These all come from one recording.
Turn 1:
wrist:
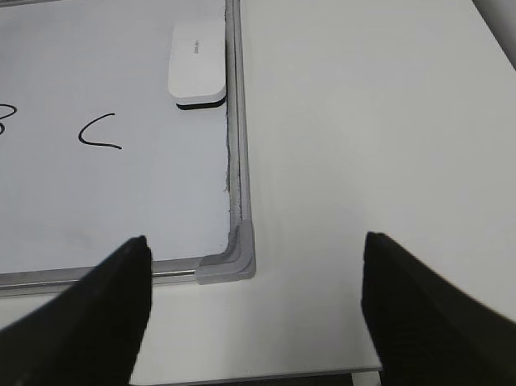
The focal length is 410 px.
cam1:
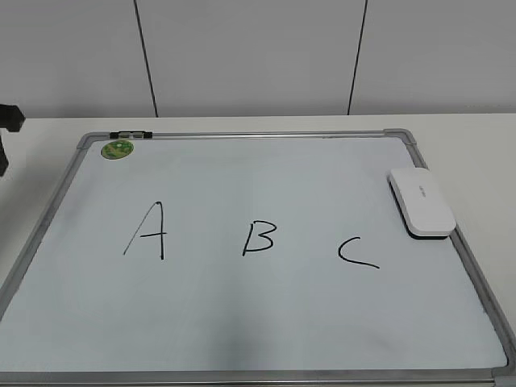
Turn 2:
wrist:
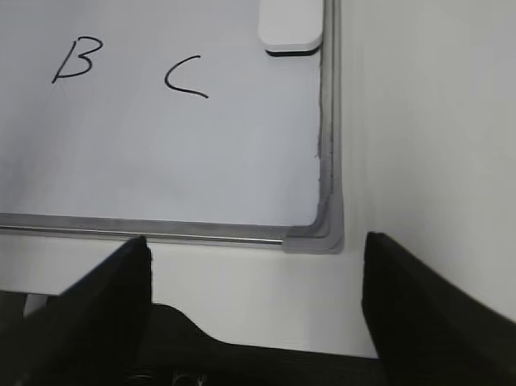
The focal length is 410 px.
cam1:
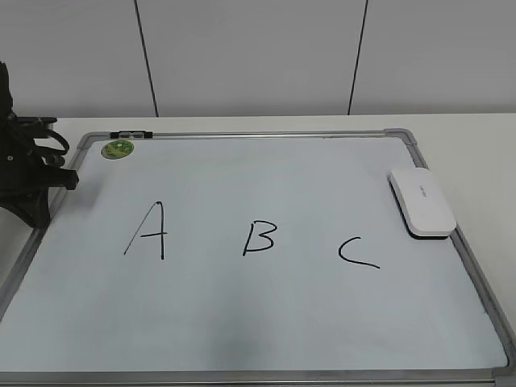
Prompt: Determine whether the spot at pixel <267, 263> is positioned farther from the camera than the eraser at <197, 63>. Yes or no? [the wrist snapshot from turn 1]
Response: no

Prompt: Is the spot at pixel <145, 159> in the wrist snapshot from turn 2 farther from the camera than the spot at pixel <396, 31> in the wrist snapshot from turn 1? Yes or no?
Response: no

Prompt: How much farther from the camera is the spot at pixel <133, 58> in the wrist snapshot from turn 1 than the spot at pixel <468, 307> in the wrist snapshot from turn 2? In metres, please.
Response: 0.42 m

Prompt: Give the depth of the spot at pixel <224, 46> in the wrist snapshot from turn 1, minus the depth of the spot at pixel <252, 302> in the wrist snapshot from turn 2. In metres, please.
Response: 0.11 m

